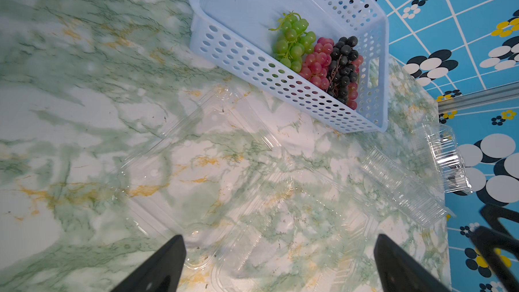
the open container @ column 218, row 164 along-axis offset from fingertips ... 0.15 metres
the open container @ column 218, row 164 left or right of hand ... left
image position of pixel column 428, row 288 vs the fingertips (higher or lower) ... lower
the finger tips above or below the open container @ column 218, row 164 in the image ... below
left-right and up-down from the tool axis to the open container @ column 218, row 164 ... left: 0.08 metres, then down: 0.06 metres
